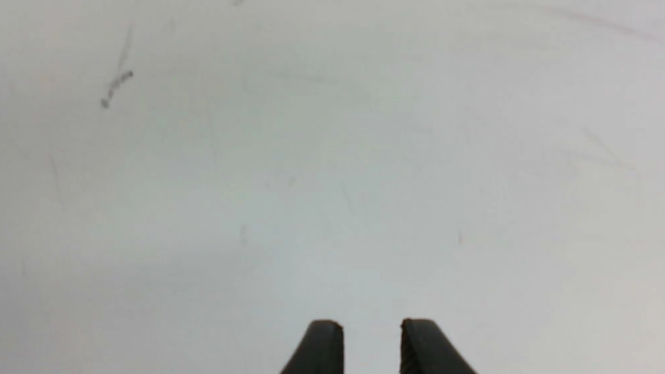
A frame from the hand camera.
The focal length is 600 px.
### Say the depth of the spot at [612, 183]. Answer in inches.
7.0in from the camera.

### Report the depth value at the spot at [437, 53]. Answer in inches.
Somewhere near 7.0in.

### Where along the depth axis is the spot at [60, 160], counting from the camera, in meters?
0.217m from the camera.

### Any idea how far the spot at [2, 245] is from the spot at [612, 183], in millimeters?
Estimated: 218mm.

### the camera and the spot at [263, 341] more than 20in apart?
No.

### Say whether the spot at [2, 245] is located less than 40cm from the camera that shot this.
Yes.

